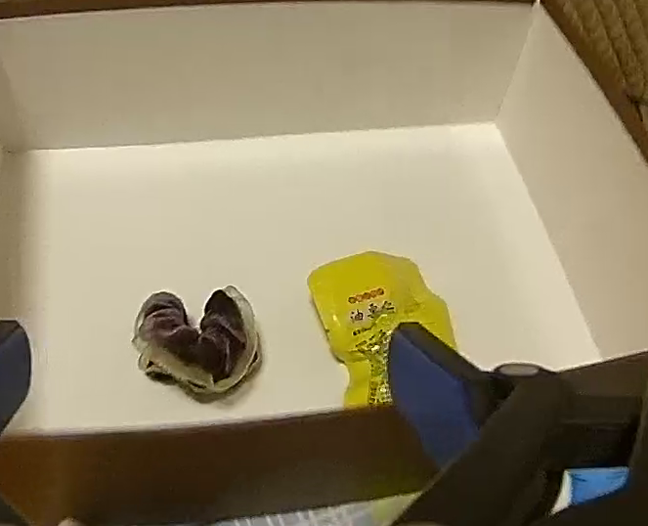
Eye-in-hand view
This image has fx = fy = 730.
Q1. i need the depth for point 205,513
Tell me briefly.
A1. The depth is 30.4 cm.

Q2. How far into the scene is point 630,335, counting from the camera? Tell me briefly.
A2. Close to 36.9 cm.

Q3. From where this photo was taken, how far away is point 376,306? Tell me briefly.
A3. That's 37.2 cm.

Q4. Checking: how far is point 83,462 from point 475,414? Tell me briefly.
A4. Roughly 16.4 cm in a straight line.

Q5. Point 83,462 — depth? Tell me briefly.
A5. Depth: 22.7 cm.

